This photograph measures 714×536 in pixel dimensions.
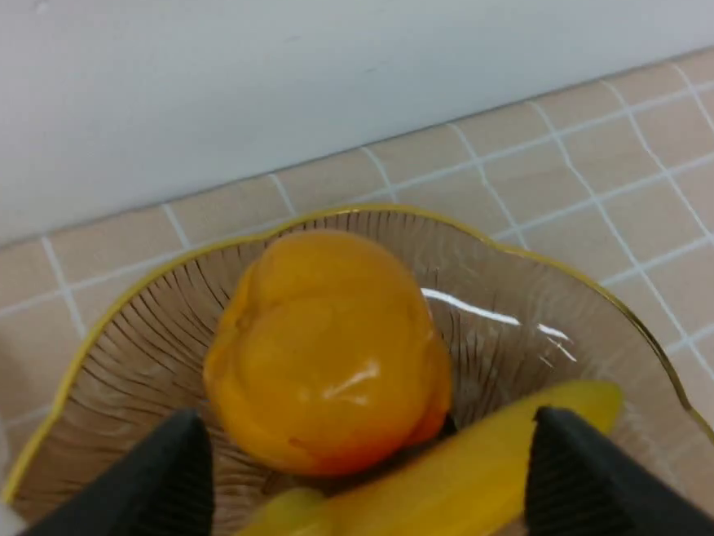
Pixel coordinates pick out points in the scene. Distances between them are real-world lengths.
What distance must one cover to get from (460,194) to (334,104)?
0.092 m

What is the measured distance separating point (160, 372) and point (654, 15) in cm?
30.6

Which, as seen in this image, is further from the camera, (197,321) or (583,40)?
(583,40)

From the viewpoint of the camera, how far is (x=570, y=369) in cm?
31.7

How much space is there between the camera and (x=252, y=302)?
0.259m

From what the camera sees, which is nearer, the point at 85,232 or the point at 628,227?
the point at 85,232

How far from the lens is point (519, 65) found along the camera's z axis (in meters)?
0.364

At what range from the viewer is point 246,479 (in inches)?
11.27

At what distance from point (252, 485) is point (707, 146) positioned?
316 mm

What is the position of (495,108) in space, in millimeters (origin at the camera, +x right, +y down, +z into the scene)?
(76, -87, 405)

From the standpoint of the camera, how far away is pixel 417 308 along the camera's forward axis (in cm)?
26.8

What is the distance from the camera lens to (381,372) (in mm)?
246

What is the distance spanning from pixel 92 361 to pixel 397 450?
0.116m

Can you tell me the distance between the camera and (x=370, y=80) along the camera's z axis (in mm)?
312

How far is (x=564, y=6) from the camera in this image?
33.3cm

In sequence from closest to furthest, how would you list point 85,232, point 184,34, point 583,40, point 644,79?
point 184,34
point 85,232
point 583,40
point 644,79

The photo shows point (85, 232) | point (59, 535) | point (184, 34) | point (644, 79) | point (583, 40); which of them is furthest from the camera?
point (644, 79)

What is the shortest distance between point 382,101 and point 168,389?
0.513 ft

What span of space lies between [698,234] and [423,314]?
0.660 feet

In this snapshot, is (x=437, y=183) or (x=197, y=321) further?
(x=437, y=183)

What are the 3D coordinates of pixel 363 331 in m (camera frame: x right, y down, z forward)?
(0.002, 0.021, 0.246)

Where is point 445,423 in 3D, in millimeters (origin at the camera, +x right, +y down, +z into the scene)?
(35, 63, 295)

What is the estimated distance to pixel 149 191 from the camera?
1.026 ft
